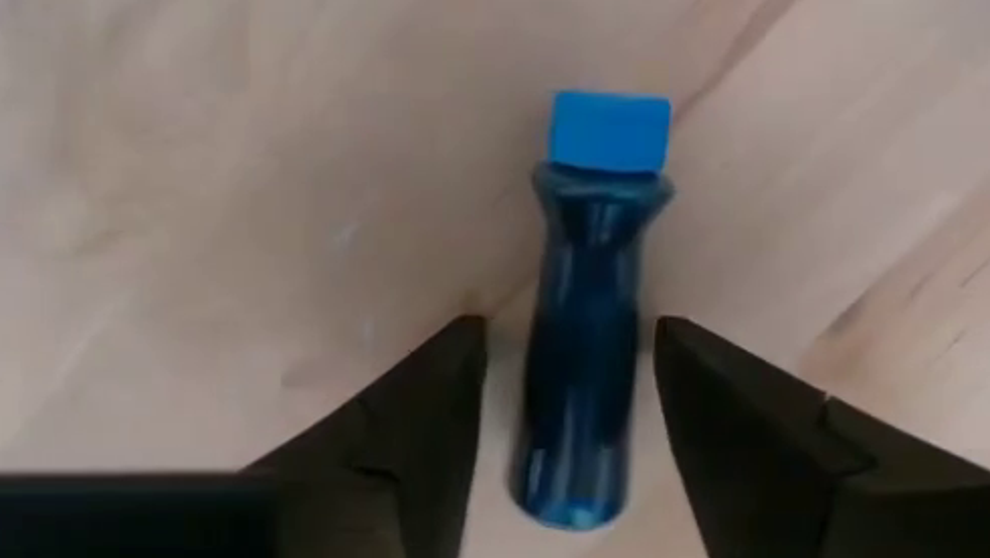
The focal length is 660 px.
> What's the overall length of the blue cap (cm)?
1.4 centimetres
